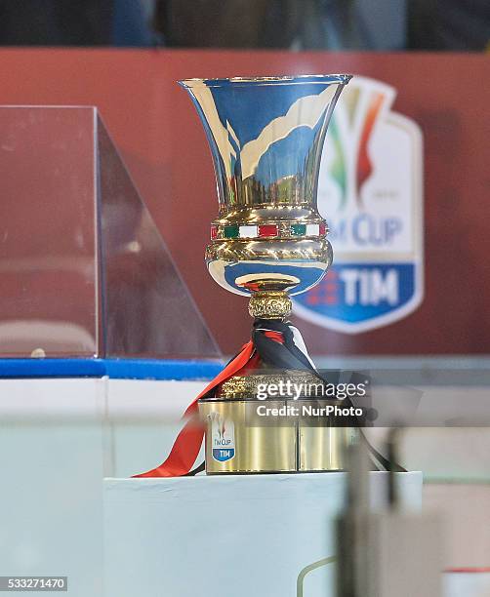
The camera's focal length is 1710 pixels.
1. How far away does the gold band with gems sit from the point where this was shot? Measure in centimetres.
230 centimetres
2. Camera distance of the trophy? Measure in centimetres.
229 centimetres
3. From where this photo was taken, how far away is the trophy base? Measure in centimetres.
217 centimetres
4. Tell me the distance between the camera and the spot at (199, 511). Measure in centimetres.
206 centimetres
